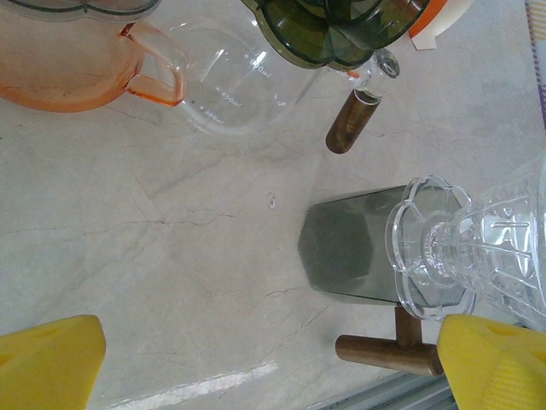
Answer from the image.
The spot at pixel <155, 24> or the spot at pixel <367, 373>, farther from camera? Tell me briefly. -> It's the spot at pixel <367, 373>.
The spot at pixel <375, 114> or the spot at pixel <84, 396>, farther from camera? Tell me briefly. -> It's the spot at pixel <375, 114>.
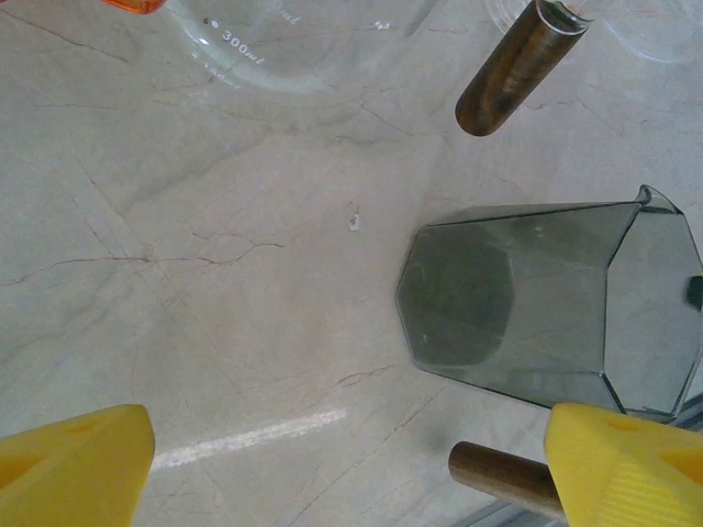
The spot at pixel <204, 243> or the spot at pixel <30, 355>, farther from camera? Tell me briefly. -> It's the spot at pixel <204, 243>.
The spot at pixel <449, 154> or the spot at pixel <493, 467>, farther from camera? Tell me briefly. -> It's the spot at pixel <449, 154>.
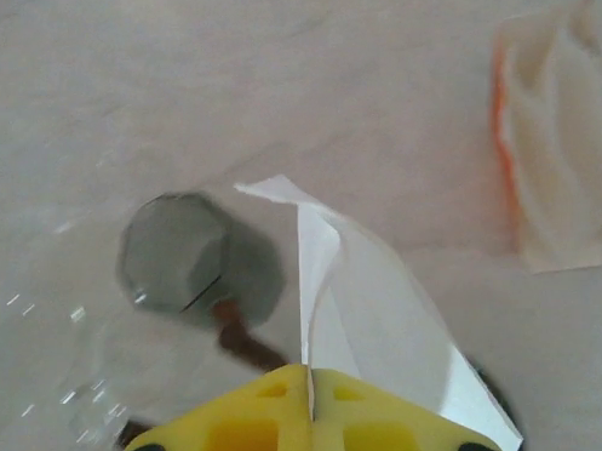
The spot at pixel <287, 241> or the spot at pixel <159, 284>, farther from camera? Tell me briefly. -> It's the spot at pixel <287, 241>.
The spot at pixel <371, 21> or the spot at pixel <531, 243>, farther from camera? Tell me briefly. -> It's the spot at pixel <371, 21>.
